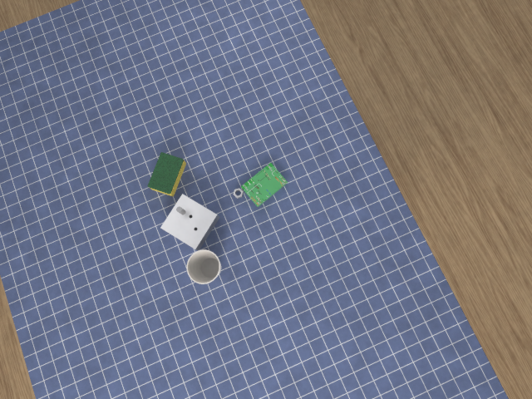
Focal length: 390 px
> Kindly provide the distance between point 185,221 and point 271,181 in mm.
approximately 269 mm
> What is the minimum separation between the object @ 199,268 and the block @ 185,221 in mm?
approximately 23 mm
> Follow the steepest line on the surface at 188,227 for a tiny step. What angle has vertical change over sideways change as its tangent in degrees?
approximately 0°
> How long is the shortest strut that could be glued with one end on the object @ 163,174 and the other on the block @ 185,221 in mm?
approximately 33 mm
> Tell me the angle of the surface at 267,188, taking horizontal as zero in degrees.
approximately 0°
